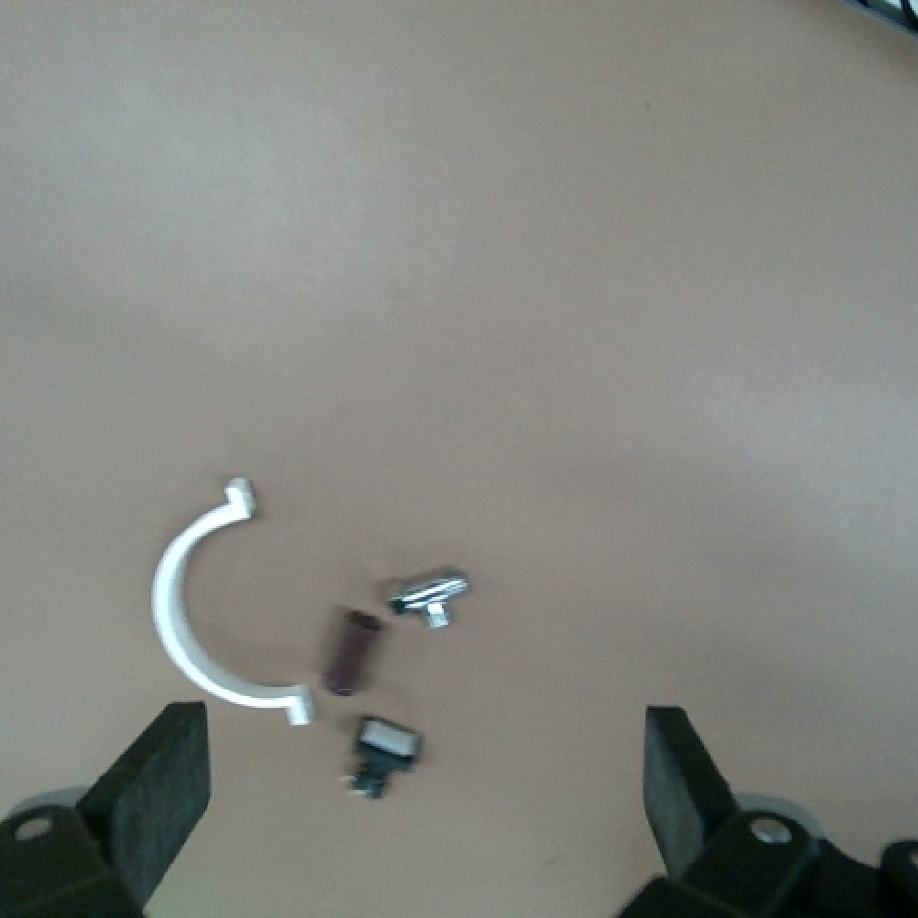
<question>does the tool need to go right to center on the small switch
Return a boolean.</question>
<answer>False</answer>
<question>does the tool need to go right to center on the brown cylinder
Return a boolean.</question>
<answer>False</answer>
<question>Compute the up-down displacement of the small switch from the gripper's pointing axis in the gripper's frame. Use millimeters. Count up as positive.</question>
<answer>-194</answer>
